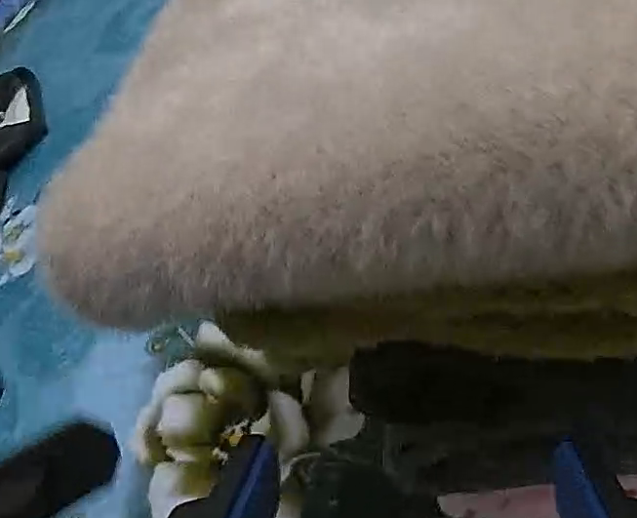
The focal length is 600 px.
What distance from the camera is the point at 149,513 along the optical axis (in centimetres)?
35.3

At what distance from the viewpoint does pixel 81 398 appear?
43.5cm

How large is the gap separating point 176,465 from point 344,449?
11.8 centimetres

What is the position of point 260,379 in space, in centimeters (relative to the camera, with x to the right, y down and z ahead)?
(-3.8, 7.7, 37.7)

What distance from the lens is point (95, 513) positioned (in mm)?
368

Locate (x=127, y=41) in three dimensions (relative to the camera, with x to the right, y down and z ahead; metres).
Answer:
(-0.277, -0.305, 0.777)

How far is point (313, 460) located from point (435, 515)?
79mm

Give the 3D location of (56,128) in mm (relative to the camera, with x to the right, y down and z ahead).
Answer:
(-343, -169, 710)

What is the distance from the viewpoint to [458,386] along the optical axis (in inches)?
8.02

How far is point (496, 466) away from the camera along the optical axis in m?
0.218

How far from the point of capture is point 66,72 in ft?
2.627

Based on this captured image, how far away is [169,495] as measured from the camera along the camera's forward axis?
1.164ft

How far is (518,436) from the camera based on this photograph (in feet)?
0.666

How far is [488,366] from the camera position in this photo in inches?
7.77
